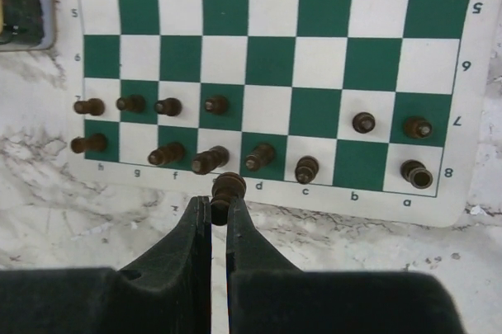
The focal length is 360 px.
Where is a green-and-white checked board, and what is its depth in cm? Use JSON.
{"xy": [326, 39], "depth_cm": 26.1}
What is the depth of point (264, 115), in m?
0.282
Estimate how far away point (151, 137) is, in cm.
31.1
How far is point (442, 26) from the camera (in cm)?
24.1
